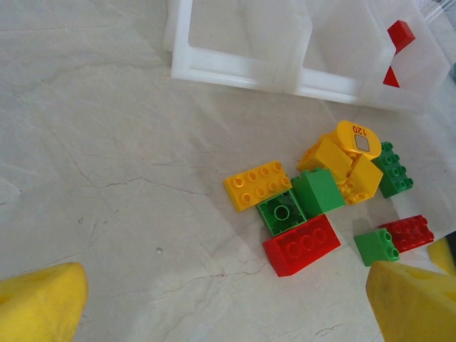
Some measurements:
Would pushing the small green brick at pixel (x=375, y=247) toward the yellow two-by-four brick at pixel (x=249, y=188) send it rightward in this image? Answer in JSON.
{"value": "no"}
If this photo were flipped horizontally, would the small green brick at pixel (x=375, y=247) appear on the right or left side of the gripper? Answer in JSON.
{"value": "left"}
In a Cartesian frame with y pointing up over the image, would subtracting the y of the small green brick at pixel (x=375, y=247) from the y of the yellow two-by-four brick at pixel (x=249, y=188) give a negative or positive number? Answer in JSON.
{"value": "positive"}
